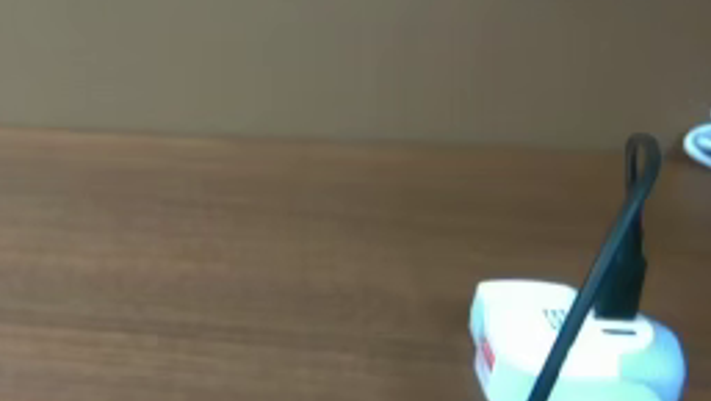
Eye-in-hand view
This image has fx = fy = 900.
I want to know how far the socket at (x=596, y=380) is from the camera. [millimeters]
352
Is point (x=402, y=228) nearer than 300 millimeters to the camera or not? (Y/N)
N
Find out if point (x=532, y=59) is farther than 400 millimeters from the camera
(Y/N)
Y
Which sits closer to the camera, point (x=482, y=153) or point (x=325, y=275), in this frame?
point (x=325, y=275)
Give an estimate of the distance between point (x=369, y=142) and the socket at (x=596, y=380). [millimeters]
325
